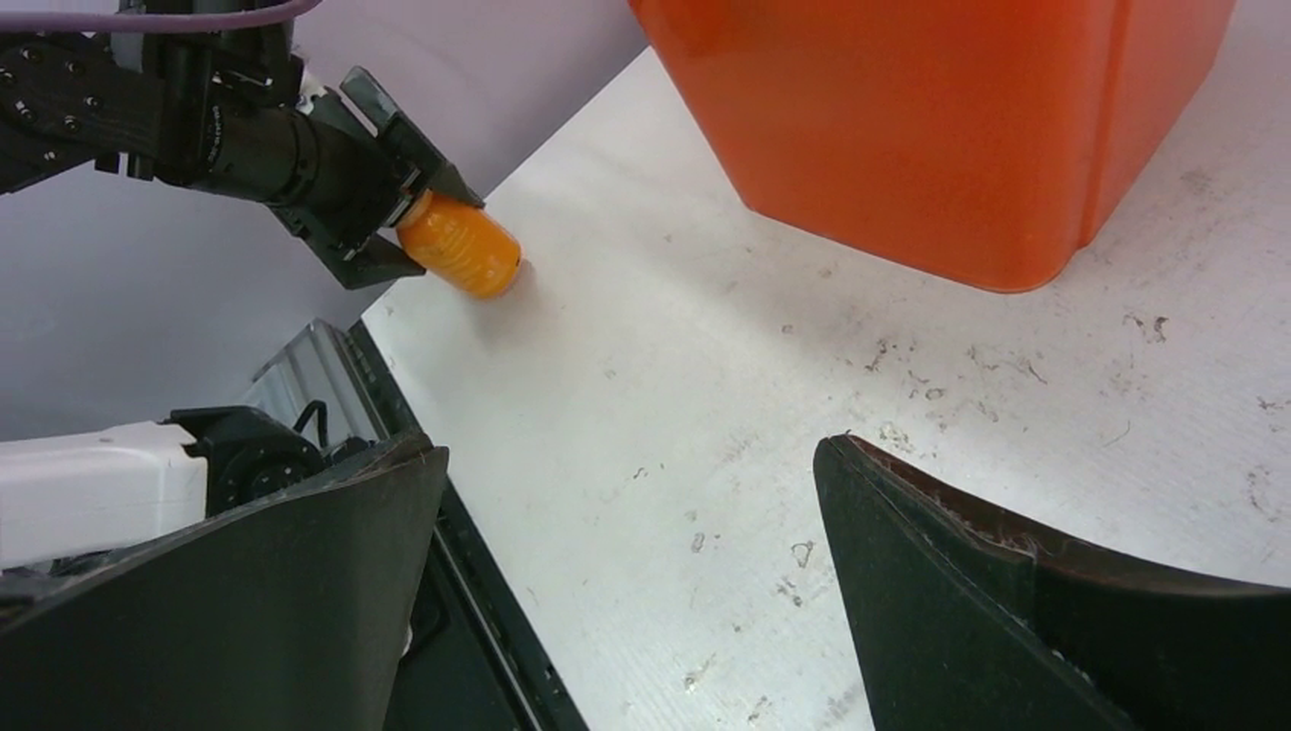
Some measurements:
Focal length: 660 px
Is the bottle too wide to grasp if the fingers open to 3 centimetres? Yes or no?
yes

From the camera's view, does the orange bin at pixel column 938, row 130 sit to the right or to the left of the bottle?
right

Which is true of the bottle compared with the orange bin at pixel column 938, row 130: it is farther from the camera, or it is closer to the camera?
farther

